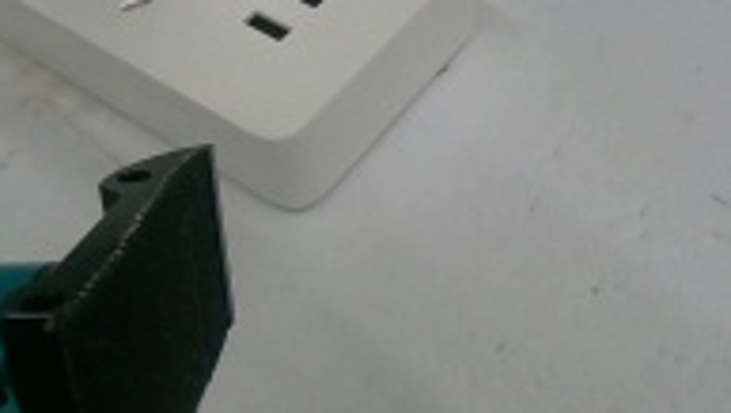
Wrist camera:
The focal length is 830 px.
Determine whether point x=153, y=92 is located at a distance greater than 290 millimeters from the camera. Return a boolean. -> false
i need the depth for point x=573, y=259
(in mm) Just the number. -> 200
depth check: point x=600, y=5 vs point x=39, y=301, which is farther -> point x=600, y=5
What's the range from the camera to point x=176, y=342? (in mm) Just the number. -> 96
